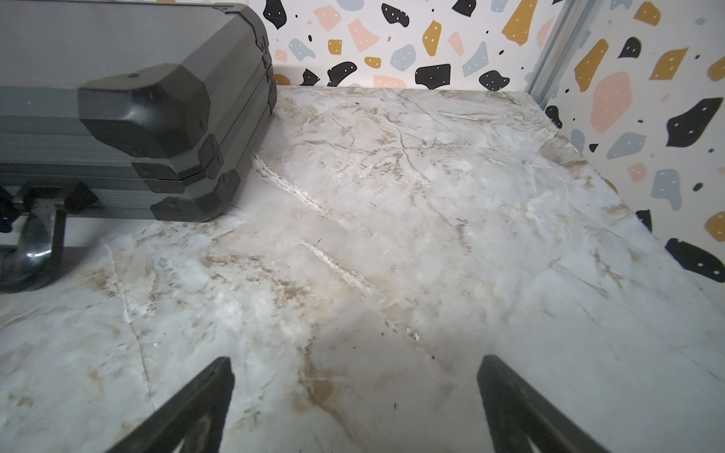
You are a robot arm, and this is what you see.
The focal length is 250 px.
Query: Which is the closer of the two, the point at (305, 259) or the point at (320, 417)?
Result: point at (320, 417)
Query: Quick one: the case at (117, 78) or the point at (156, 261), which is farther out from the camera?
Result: point at (156, 261)
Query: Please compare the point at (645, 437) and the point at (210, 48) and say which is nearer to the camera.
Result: point at (645, 437)
